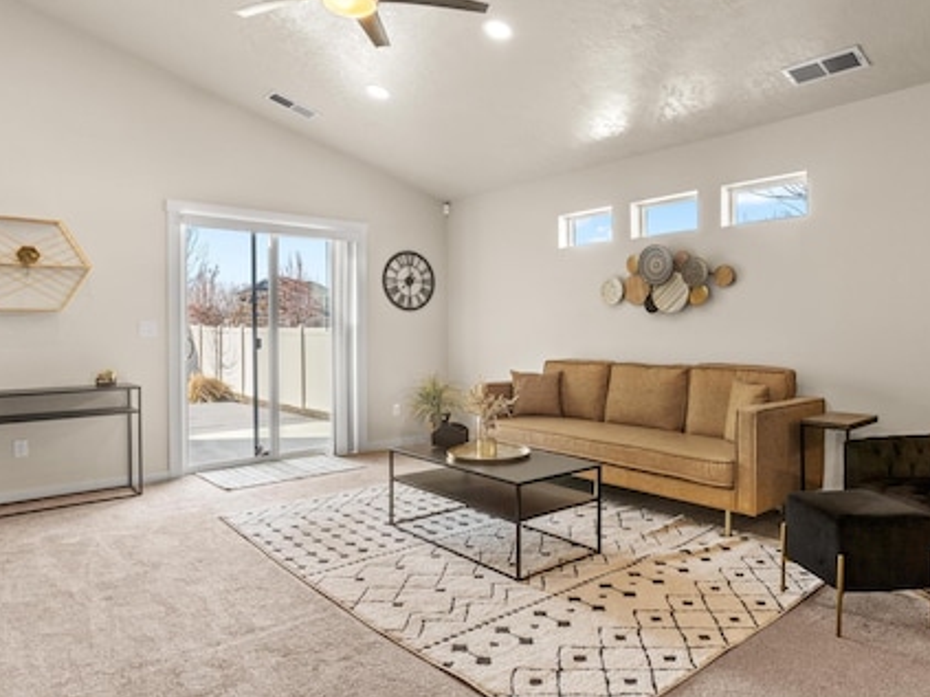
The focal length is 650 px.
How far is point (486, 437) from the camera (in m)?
3.936
